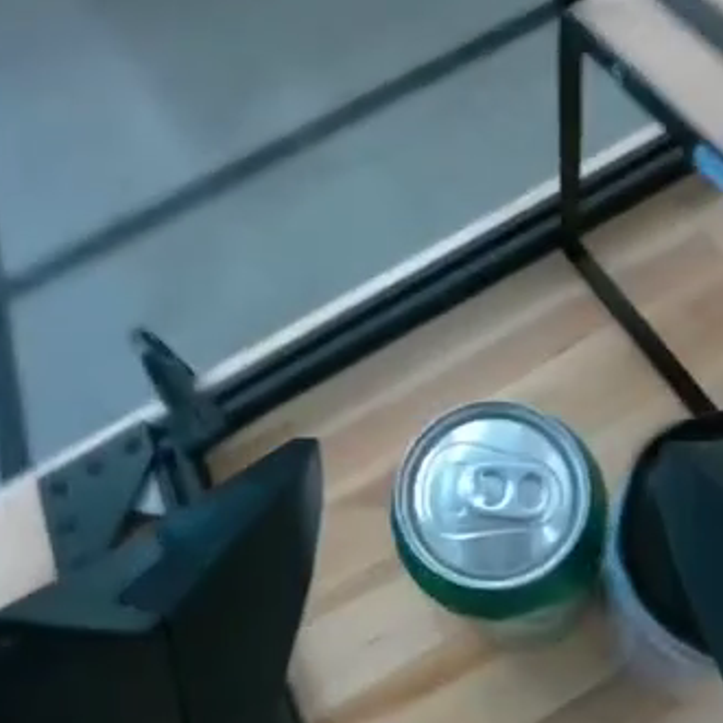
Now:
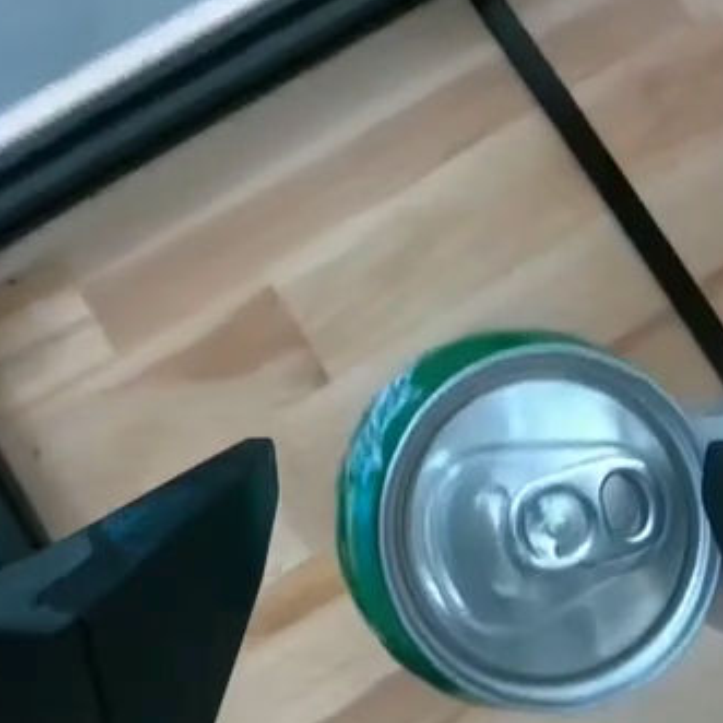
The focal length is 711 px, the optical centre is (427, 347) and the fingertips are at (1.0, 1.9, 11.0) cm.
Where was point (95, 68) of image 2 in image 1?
[319, 312]
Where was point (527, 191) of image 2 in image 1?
[607, 376]
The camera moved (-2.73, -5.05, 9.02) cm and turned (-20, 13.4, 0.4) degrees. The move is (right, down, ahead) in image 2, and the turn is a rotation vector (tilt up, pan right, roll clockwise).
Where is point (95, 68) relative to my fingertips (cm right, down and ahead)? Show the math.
Match in image 1: (319, 312)
Lens distortion: small, but the parallax is too slight for a reliable depth
Depth by eye: about 23.0 cm
Right of the camera: about -10.9 cm
Down from the camera: about -9.1 cm
Offset = (right, down, depth) - fingertips = (-10.9, -9.1, 23.0) - (1.0, 1.9, 11.0) = (-11.9, -11.0, 12.0) cm
Would closing now pinch that exact spot? no
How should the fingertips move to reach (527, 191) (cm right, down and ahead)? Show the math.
Match in image 1: (607, 376)
Lens distortion: small
Corrected for the turn = (607, 376) rotated by (20, -13.4, -0.4) degrees = (439, 122)
Disparity in x = 439 - 527 = -88 px
Pixels from centre = 439 - 427 = 12 px
Depth = (focal length * move right - pixels from centre * move ahead) / disparity = (711 * (-2.73) - 12 * 9.02) / (-88) = (-1941.03 - 108.24) / (-88) = -2049.27 / (-88) = 23.3 cm
Right of the camera = (x - centre x) * depth / focal length = (527 - 427) * 23.3 / 711 = 3.3 cm
Down from the camera = (y - centre y) * depth / focal length = (191 - 347) * 23.3 / 711 = -5.1 cm
Offset = (right, down, depth) - fingertips = (3.3, -5.1, 23.3) - (1.0, 1.9, 11.0) = (2.3, -7.0, 12.3) cm
Would closing now pinch that exact spot? no
